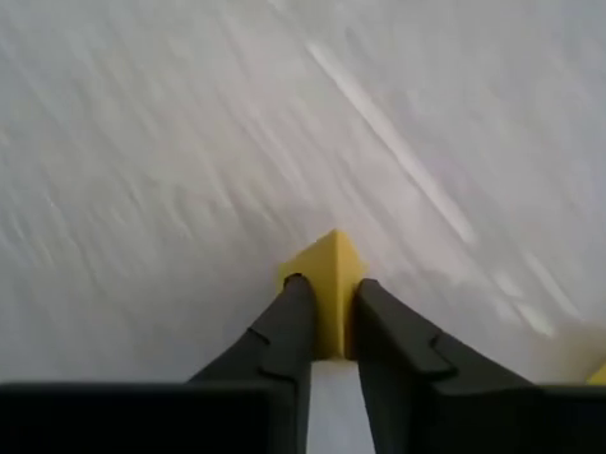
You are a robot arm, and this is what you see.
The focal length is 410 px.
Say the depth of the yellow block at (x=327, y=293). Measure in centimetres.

Approx. 9.7cm

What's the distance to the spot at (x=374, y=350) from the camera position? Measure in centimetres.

Approx. 8.2cm

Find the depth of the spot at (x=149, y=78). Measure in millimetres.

Approx. 138mm

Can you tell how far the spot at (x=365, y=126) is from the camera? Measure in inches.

Approx. 5.5in

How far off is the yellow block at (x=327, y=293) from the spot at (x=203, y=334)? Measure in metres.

Approx. 0.058m

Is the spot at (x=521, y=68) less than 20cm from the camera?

Yes

